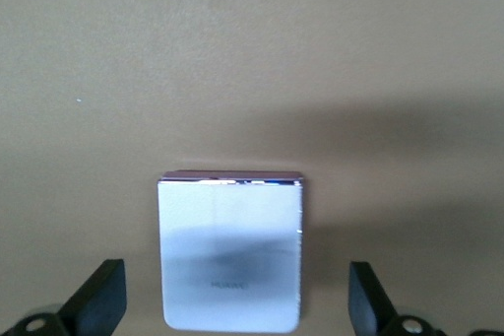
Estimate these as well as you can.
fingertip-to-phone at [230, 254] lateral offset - Left: 0.7cm.
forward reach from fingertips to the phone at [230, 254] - 3.4cm.
